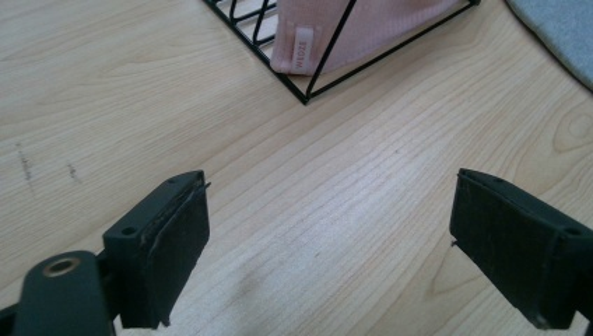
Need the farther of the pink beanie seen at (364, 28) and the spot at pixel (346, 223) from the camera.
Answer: the pink beanie seen at (364, 28)
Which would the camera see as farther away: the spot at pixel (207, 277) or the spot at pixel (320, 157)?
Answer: the spot at pixel (320, 157)
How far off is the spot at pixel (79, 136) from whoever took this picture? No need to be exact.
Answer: roughly 18 cm
